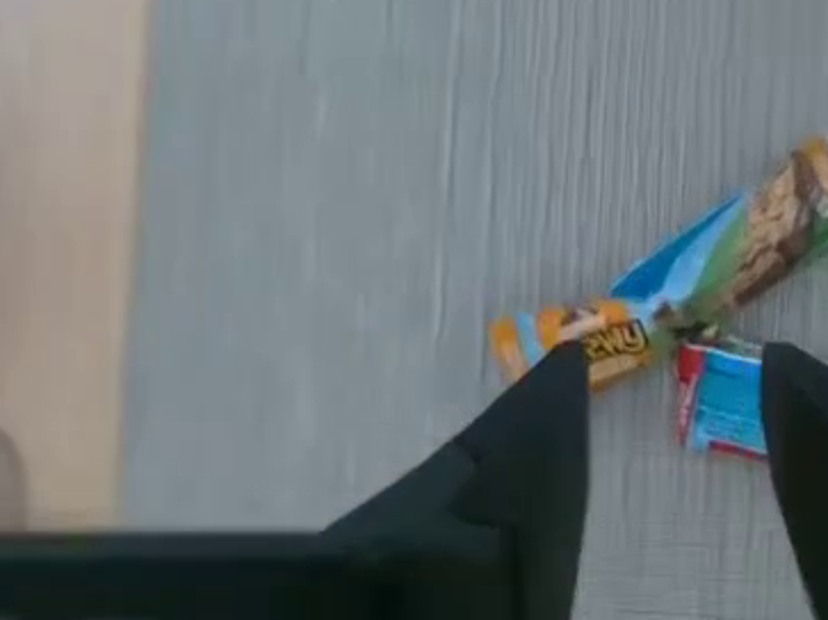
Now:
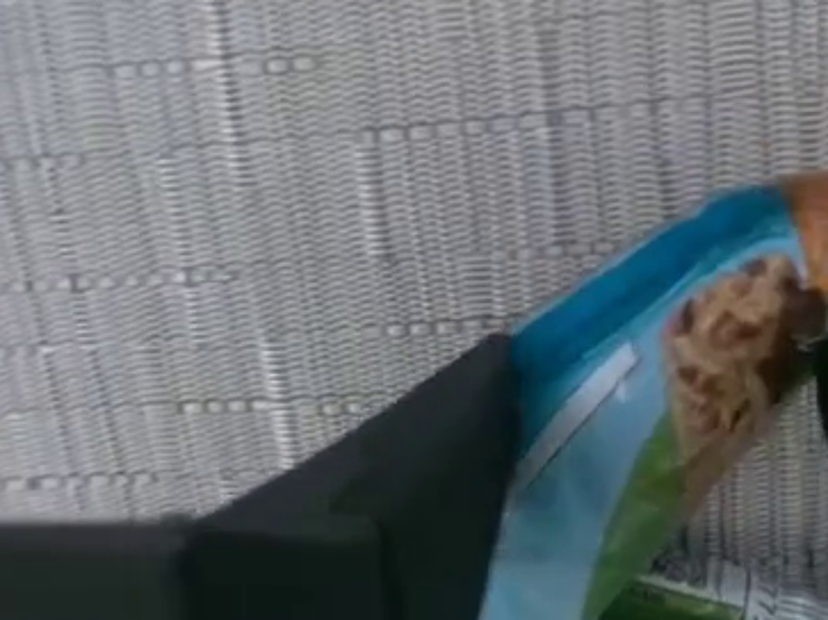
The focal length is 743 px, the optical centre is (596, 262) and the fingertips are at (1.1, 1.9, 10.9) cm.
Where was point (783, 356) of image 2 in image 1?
[793, 240]
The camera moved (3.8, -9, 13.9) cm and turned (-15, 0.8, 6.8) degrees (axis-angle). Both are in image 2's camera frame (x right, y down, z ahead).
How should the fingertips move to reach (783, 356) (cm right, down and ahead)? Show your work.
In image 1: (793, 240)
Lens distortion: small
With the camera's turn undone = (793, 240) rotated by (15, -0.8, -6.8) degrees = (775, 16)
Parallax in y = 16 - 356 = -340 px
Pixels from centre = 16 - 262 = -246 px
Depth = (focal length * move down - pixels from centre * move ahead) / parallax = (743 * (-9) - (-246) * 13.9) / (-340) = (-6687 - (-3419.4)) / (-340) = -3267.6 / (-340) = 9.6 cm
Right of the camera = (x - centre x) * depth / focal length = (783 - 596) * 9.6 / 743 = 2.4 cm
Down from the camera = (y - centre y) * depth / focal length = (356 - 262) * 9.6 / 743 = 1.2 cm
Offset = (right, down, depth) - fingertips = (2.4, 1.2, 9.6) - (1.1, 1.9, 10.9) = (1.3, -0.7, -1.3) cm
If I closed now, would that point be between the fingertips? maybe
